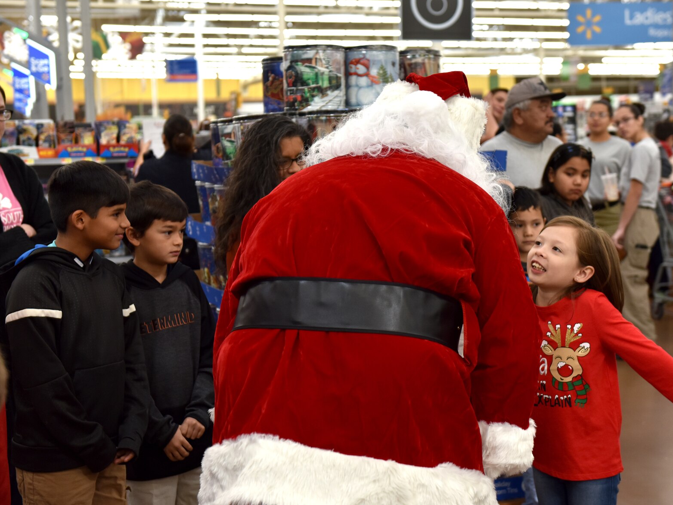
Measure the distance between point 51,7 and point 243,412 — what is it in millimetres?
16577

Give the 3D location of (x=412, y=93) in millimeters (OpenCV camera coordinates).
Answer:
(171, -359, 1795)

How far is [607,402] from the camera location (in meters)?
2.17

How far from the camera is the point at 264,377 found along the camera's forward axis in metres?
1.54

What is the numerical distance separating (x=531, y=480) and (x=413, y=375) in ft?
5.82

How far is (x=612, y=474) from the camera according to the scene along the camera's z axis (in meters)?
2.12

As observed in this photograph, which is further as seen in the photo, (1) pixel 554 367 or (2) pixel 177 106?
(2) pixel 177 106

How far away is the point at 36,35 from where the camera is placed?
6623mm

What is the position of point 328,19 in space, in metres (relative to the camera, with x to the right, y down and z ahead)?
(-0.19, -5.37, 18.27)

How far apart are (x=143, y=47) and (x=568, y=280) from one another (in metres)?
10.6

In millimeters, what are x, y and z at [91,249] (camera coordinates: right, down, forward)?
(-673, -8, 2156)

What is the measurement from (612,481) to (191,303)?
1.33m

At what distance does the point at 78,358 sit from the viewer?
2.01 meters

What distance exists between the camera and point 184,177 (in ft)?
16.7

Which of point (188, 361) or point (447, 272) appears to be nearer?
point (447, 272)

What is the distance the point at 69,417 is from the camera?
1.92 metres

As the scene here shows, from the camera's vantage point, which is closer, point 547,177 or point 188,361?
point 188,361

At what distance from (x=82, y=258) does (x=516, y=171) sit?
2324 millimetres

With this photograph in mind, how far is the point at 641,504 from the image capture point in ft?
11.0

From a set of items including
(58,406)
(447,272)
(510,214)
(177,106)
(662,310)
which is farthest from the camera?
(177,106)

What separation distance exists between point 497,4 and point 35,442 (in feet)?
56.6

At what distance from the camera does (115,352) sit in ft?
6.83

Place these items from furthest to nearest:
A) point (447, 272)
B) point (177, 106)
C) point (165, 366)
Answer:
point (177, 106)
point (165, 366)
point (447, 272)
